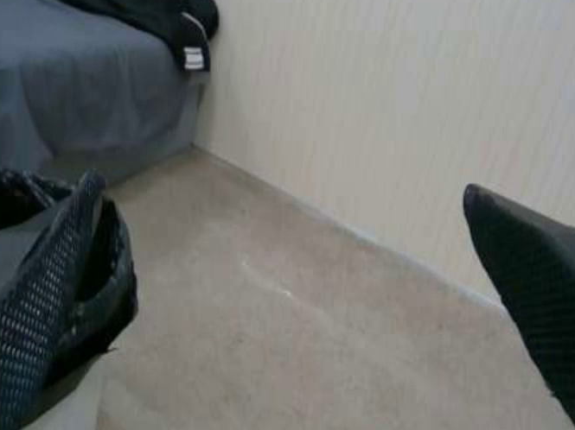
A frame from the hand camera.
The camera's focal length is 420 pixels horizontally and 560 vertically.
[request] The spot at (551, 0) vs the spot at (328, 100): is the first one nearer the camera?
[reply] Yes.
